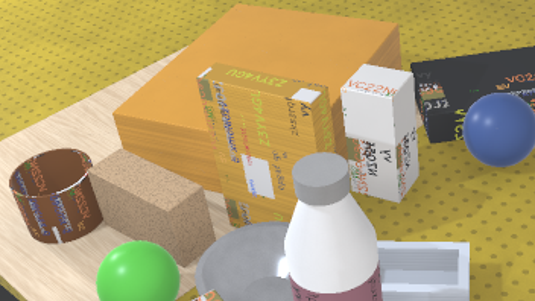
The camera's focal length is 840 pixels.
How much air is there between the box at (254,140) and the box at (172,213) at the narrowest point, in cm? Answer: 2.0 cm
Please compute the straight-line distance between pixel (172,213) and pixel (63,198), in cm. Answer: 10.4 cm
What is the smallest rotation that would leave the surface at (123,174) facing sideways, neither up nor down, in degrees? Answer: 90°
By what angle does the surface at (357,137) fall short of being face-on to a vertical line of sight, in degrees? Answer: 90°
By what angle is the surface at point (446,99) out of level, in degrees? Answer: 0°
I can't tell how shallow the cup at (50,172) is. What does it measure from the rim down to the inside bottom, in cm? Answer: 4.5 cm
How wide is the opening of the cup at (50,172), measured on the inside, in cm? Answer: 6.1 cm
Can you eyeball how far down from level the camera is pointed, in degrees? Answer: 35°
